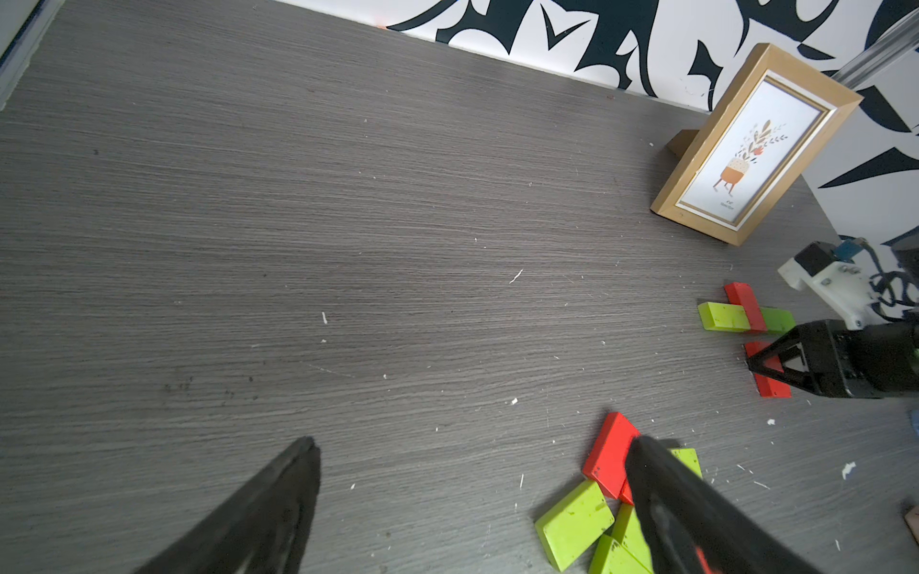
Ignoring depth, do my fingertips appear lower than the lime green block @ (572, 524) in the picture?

No.

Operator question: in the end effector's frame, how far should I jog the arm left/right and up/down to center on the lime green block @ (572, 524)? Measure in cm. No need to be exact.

It's 8 cm to the right and 18 cm down in the gripper's frame.

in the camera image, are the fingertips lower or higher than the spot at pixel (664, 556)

The fingertips are higher in the camera image.

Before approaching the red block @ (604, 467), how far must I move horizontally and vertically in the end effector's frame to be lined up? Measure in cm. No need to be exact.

To line the gripper up with the red block @ (604, 467) in its own frame, it should move 12 cm to the right and 17 cm down.

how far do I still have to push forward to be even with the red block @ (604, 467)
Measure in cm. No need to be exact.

11 cm or so.

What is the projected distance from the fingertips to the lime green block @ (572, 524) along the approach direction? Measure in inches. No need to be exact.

Around 3 in forward.

